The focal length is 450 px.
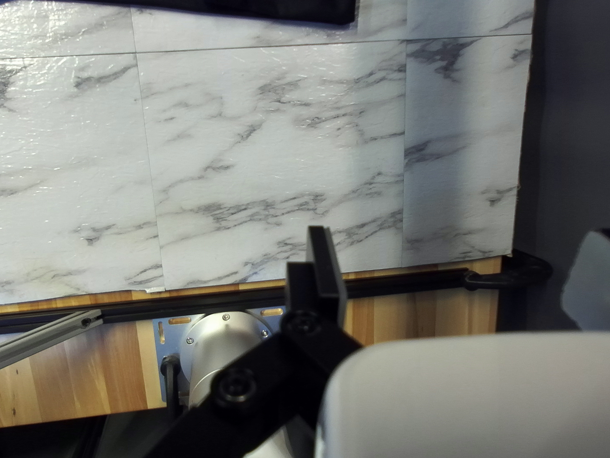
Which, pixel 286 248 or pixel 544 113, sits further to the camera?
pixel 544 113

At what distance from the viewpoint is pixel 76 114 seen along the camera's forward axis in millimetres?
471

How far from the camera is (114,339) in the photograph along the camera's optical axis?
0.547m

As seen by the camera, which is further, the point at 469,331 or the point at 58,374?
the point at 469,331

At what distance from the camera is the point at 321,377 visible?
9.5 centimetres

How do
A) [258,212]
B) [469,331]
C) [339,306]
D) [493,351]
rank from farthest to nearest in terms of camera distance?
[469,331] > [258,212] > [339,306] > [493,351]

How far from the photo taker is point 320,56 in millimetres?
512

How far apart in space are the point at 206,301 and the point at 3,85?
0.331 meters

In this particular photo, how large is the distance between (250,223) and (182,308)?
0.136 metres

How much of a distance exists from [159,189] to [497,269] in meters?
0.457

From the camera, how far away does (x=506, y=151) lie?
0.588 metres

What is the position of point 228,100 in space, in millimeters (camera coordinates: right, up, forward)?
(-87, 146, 502)

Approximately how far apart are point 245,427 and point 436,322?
585 mm

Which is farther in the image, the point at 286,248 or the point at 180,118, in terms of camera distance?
the point at 286,248

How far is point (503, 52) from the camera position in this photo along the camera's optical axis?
554 millimetres

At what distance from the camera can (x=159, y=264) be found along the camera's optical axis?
531mm

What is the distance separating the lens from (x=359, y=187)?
560 millimetres

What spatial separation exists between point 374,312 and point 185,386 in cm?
26.7

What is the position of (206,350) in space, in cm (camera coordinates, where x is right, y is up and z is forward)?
(-11.1, -13.7, 49.2)

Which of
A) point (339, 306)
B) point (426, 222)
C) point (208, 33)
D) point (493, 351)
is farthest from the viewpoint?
point (426, 222)

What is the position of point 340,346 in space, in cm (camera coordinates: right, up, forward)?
(0.8, -2.6, 9.8)

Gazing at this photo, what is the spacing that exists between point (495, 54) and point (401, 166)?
0.553 feet

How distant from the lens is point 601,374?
0.250 ft
